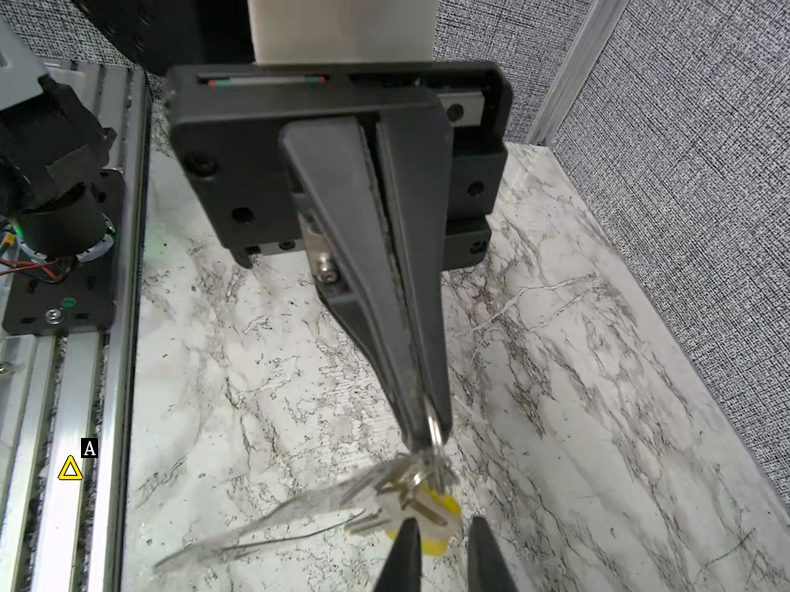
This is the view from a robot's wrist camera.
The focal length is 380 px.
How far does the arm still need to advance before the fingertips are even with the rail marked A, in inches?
6.1 inches in the pointing direction.
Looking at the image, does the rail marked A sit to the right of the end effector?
no
